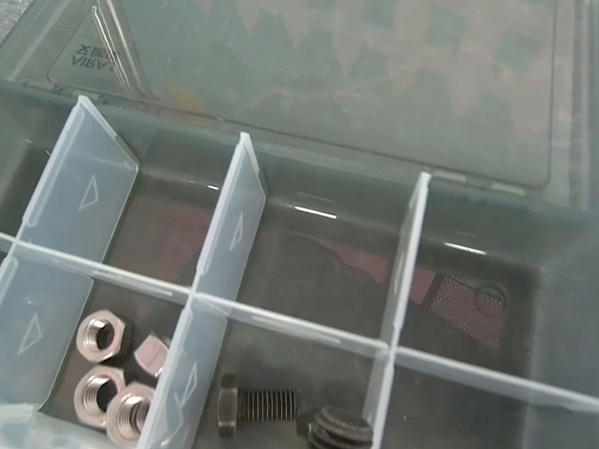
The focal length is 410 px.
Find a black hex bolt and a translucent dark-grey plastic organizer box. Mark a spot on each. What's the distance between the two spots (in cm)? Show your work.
Black hex bolt: pixel (245, 405), depth ≈ 17.2 cm
Translucent dark-grey plastic organizer box: pixel (277, 148), depth ≈ 17.4 cm
Gap in the image plane ≈ 10.2 cm
Depth gap = 17.4 - 17.2 = 0.2 cm
Straight-line distance = √(gap in the image plane² + depth gap²) = √(10.2² + 0.2²) = 10.2 cm
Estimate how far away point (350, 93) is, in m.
0.23
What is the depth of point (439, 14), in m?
0.24
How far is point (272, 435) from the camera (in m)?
0.18
